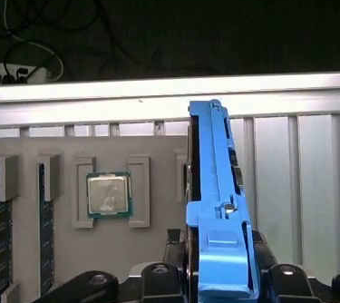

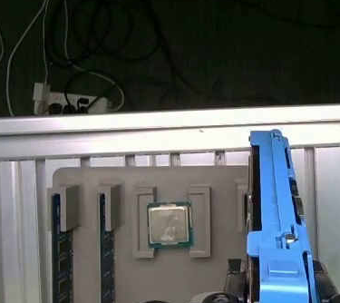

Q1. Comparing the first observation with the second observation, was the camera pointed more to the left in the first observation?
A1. no

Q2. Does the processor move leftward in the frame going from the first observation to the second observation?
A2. no

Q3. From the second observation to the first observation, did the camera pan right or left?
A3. right

